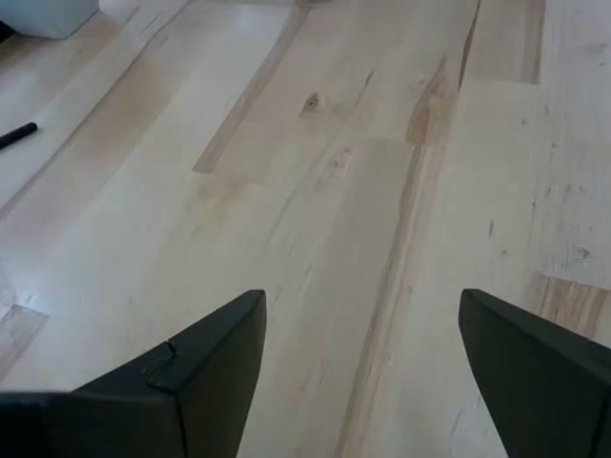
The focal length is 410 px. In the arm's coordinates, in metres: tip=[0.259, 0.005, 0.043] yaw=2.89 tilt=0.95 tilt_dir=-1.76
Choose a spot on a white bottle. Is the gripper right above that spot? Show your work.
White bottle: pixel (49, 20)
Going straight down, the gripper lands at: (368, 368)
Gap right in the image ≈ -0.223 m
Gap up in the image ≈ 0.258 m
Image right, in the arm's axes = (cos(yaw), sin(yaw)) = (cos(2.89), sin(2.89)) = (-0.969, 0.249)
Image up, in the arm's axes = (-sin(yaw), cos(yaw)) = (-0.249, -0.969)
Move = gap right × image right + gap up × image up = -0.223 × (-0.969, 0.249) + 0.258 × (-0.249, -0.969) = (0.152, -0.306) m
Goal = tip + move = (0.259, 0.005) + (0.152, -0.306) = (0.411, -0.301) m
Distance to move = √(0.152² + (-0.306)²) = 0.342 m
Lined up (within 0.02 m)? 0.342 ≥ 0.02, so no
